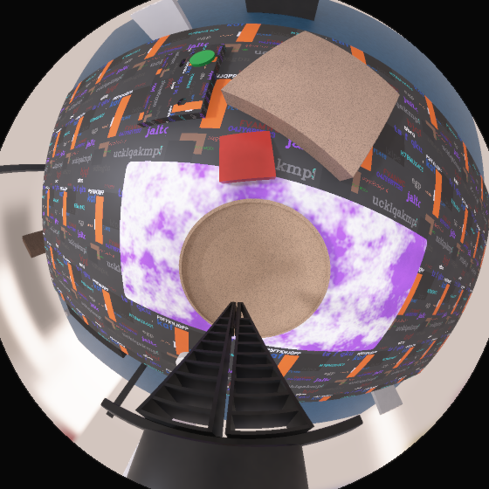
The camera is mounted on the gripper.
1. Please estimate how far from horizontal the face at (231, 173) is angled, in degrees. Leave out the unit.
15
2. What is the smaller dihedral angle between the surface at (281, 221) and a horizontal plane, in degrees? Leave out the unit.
21
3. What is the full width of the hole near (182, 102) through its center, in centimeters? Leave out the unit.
1.5
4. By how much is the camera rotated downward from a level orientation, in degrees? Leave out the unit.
75
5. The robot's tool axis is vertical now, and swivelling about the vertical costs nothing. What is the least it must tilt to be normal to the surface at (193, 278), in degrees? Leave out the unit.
23
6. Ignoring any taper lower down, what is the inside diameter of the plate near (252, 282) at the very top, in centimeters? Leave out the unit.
19.2
